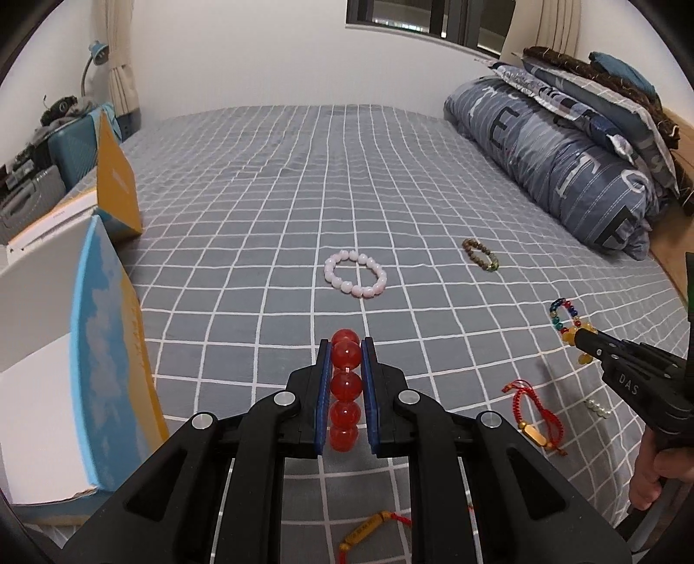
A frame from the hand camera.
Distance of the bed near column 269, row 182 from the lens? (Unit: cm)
48.7 centimetres
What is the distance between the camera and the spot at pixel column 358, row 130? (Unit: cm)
77.3 centimetres
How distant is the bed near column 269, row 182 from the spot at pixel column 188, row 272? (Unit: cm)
28.0 centimetres
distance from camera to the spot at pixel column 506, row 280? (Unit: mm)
316 millimetres
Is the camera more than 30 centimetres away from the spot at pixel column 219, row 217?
yes
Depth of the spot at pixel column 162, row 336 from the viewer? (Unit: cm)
21.5 centimetres
